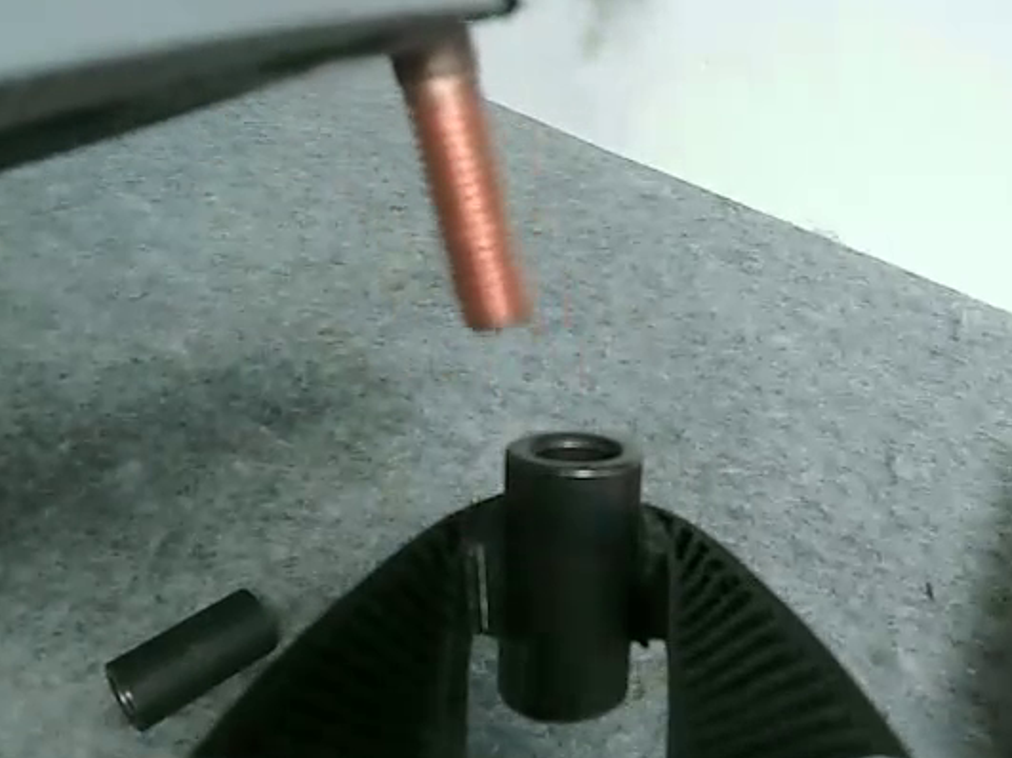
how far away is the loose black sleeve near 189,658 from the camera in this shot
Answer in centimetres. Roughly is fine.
20
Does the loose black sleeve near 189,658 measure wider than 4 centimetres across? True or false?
false
